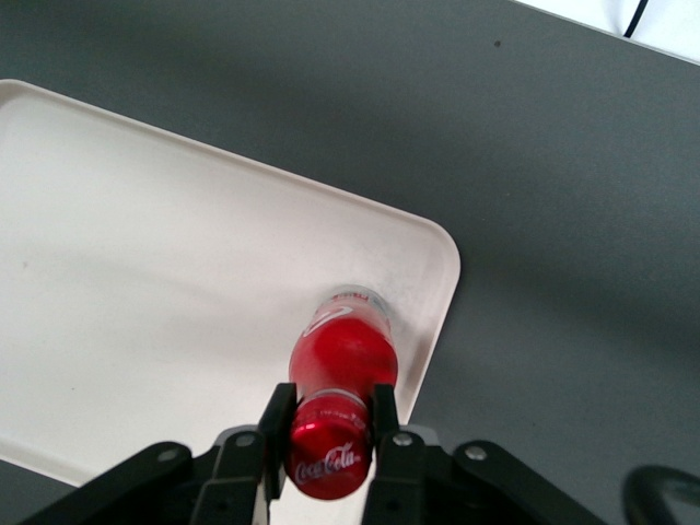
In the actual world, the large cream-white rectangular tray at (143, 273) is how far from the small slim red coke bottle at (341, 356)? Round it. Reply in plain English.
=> The large cream-white rectangular tray at (143, 273) and the small slim red coke bottle at (341, 356) sit about 8 inches from each other.
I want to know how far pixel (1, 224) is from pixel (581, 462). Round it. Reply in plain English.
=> The distance from pixel (1, 224) to pixel (581, 462) is 18 inches.
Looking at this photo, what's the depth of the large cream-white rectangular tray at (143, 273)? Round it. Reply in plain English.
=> Along the camera's viewing axis, the large cream-white rectangular tray at (143, 273) is 12 inches out.
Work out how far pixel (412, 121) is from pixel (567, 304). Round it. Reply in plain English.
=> The estimated distance from pixel (567, 304) to pixel (412, 121) is 7 inches.
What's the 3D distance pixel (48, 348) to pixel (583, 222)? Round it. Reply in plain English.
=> Pixel (583, 222) lies at a distance from pixel (48, 348) of about 16 inches.
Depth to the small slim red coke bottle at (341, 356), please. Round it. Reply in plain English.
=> Measured from the camera, the small slim red coke bottle at (341, 356) is 6 inches away.
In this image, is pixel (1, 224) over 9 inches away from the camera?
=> yes
